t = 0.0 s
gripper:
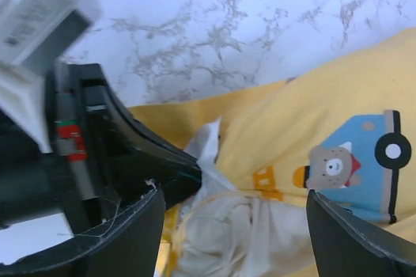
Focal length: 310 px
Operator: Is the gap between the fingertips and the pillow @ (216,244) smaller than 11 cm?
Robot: yes
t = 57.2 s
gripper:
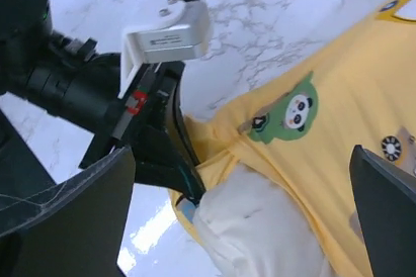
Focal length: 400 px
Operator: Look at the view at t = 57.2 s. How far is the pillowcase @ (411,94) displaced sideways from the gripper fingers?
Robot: right 13.6 cm
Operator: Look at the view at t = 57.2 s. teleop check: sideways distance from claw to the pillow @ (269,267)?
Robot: right 1.7 cm
